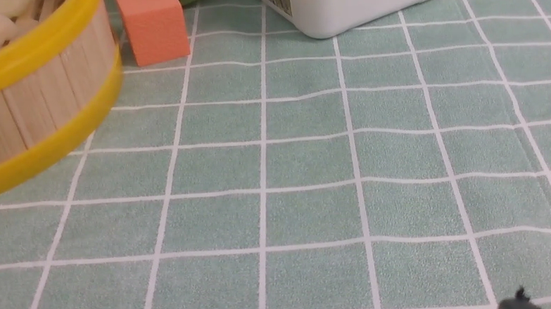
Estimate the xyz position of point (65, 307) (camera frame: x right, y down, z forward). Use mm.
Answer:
(-90, 66, 276)

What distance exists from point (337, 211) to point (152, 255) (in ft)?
0.292

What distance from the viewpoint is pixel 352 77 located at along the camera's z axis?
39.1 centimetres

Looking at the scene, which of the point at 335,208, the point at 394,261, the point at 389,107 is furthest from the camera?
the point at 389,107

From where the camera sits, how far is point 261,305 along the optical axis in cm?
26.7

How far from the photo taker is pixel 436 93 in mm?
371

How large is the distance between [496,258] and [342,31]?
20.6 cm

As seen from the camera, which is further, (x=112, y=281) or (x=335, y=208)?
(x=335, y=208)

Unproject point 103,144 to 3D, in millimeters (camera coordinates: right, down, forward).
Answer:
(-95, -5, 362)

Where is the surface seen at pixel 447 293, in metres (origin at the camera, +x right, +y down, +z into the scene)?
(0.072, 0.058, 0.262)

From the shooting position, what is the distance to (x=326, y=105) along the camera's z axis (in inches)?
14.62

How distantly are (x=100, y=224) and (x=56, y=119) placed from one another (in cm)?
6.8

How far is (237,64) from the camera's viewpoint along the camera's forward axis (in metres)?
0.413

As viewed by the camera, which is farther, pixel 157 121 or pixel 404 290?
pixel 157 121

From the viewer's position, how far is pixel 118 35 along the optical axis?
45.0cm

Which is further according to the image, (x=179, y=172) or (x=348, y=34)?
(x=348, y=34)

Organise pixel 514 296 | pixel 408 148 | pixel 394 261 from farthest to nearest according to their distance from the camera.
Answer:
pixel 408 148, pixel 394 261, pixel 514 296

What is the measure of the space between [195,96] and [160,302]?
0.152m

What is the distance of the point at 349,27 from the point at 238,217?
0.179 metres

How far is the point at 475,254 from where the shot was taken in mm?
277

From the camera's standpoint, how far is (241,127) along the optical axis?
363mm

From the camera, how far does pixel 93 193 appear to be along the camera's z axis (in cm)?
33.1

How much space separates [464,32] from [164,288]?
26.3 cm
